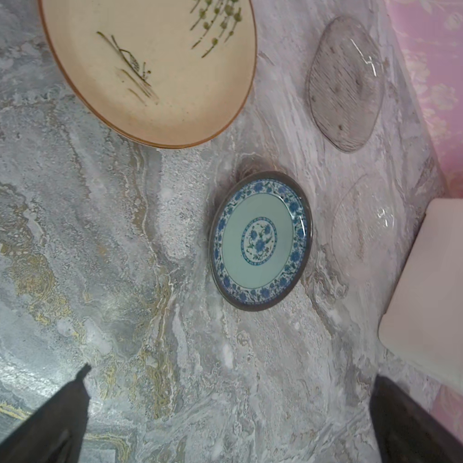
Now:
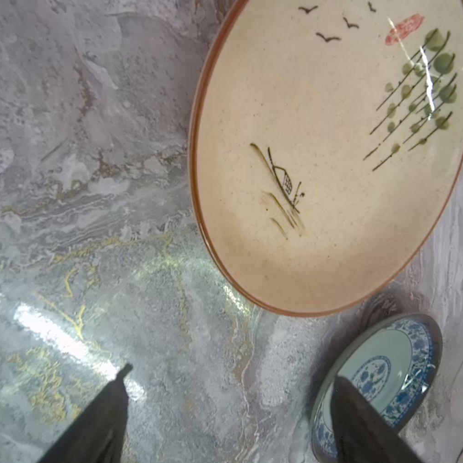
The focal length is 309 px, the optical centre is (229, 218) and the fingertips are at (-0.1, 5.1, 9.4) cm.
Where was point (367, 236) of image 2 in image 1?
[209, 106]
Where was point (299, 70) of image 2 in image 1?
out of view
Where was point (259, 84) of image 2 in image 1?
out of view
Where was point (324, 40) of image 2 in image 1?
out of view
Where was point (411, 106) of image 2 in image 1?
[215, 9]
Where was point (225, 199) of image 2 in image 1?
[84, 67]
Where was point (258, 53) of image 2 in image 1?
out of view
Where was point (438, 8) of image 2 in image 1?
out of view
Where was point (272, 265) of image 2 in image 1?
[136, 121]
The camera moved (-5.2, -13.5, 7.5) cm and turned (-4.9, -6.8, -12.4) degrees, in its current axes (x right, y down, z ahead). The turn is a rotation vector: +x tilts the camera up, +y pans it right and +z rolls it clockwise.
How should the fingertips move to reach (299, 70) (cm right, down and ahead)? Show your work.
In image 1: out of view, so can't triangulate
Estimated depth ≈ 15.9 cm
Right of the camera ≈ 3.6 cm
Down from the camera ≈ -7.1 cm
From the fingertips = (right, down, depth) - fingertips = (3.6, -7.1, 15.9) - (-0.1, 5.1, 9.4) = (3.7, -12.2, 6.5) cm
Would closing now pinch that exact spot? no
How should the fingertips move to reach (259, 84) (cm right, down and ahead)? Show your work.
In image 1: out of view, so can't triangulate
Estimated depth ≈ 15.0 cm
Right of the camera ≈ 1.5 cm
Down from the camera ≈ -6.1 cm
From the fingertips = (right, down, depth) - fingertips = (1.5, -6.1, 15.0) - (-0.1, 5.1, 9.4) = (1.6, -11.2, 5.6) cm
Would closing now pinch that exact spot? no
